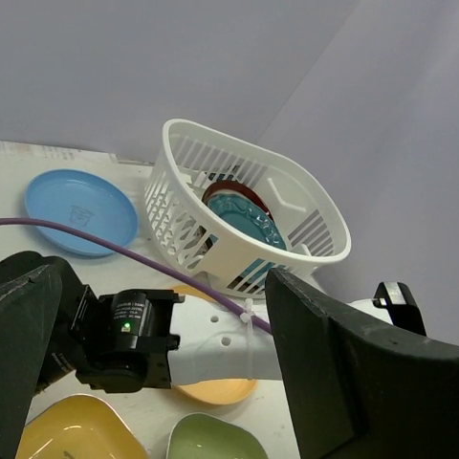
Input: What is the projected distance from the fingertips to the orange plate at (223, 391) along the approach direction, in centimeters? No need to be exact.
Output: 8
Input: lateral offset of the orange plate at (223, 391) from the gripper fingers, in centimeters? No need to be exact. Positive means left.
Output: -7
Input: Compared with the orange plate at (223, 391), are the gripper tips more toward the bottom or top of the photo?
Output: top
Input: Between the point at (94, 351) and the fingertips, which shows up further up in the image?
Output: the fingertips
